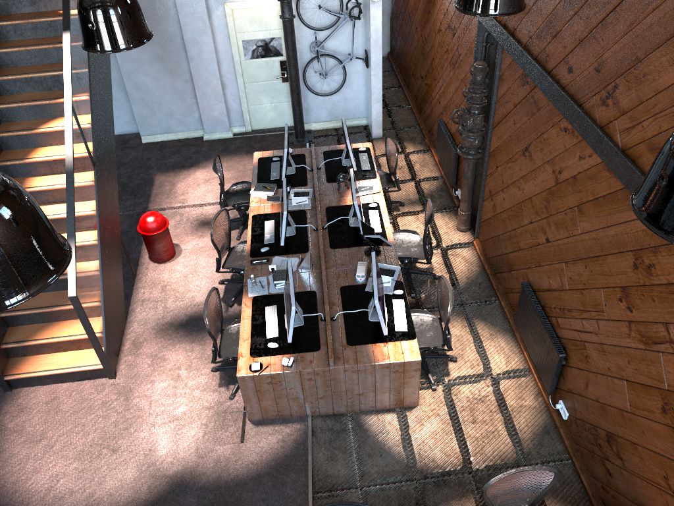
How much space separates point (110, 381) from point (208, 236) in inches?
102

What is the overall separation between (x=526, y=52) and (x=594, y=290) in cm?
232

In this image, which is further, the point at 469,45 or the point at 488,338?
the point at 469,45

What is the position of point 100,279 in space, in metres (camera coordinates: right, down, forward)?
(-2.60, 0.29, 6.41)

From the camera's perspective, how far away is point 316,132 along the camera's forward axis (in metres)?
10.5

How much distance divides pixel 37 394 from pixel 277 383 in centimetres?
280

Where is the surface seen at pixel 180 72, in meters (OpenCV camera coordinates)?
(-2.64, -3.03, 9.82)

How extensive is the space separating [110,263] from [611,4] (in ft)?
18.4

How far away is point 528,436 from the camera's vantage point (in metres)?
5.64

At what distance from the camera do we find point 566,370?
5457mm

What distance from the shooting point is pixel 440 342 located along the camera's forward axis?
599 centimetres

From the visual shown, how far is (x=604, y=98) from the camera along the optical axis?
14.0ft

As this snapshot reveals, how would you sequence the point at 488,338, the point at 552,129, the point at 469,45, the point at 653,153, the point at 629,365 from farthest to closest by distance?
the point at 469,45 → the point at 488,338 → the point at 552,129 → the point at 629,365 → the point at 653,153

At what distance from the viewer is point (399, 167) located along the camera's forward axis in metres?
9.44

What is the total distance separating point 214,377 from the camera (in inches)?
251

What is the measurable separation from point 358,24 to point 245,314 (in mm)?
5672

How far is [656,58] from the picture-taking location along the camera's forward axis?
361cm

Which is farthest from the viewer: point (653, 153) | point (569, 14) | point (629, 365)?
point (569, 14)

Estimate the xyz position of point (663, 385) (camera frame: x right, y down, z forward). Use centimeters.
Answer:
(219, 89, 392)

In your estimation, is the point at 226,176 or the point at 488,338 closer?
the point at 488,338

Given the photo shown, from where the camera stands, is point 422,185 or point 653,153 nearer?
point 653,153

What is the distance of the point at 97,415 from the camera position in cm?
609

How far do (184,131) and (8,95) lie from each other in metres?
3.78
